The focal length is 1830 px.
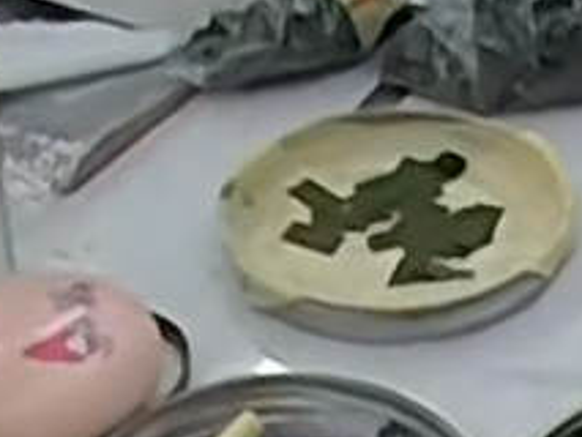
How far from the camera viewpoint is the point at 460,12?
0.457 m

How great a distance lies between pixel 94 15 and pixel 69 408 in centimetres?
17.9

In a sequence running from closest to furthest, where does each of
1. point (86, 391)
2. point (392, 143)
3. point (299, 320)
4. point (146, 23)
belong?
point (86, 391) → point (299, 320) → point (392, 143) → point (146, 23)

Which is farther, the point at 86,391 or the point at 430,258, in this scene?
the point at 430,258

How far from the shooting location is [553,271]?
0.402 m

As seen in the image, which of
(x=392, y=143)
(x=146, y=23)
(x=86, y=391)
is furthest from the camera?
(x=146, y=23)

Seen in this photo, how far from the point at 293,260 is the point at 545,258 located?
0.058m

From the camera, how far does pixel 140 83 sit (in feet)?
1.569

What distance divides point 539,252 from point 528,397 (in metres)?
0.049

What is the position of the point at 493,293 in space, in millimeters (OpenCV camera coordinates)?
(44, 16, 397)

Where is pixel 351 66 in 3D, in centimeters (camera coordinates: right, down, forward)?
(1.6, -4.0, 48.9)

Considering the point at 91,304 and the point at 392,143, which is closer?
the point at 91,304

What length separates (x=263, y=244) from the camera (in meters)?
0.424

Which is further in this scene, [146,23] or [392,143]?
[146,23]

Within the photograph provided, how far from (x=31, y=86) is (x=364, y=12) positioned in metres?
0.090

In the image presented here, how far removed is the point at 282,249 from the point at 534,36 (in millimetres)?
91

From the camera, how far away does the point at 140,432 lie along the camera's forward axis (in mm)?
366

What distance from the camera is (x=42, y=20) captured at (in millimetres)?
506

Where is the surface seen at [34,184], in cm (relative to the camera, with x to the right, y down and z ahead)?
(-6.2, -0.8, 44.7)

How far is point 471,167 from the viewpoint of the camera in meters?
0.442

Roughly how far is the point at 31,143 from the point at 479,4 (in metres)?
0.120

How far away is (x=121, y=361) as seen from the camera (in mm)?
364

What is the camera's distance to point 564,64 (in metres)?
0.457
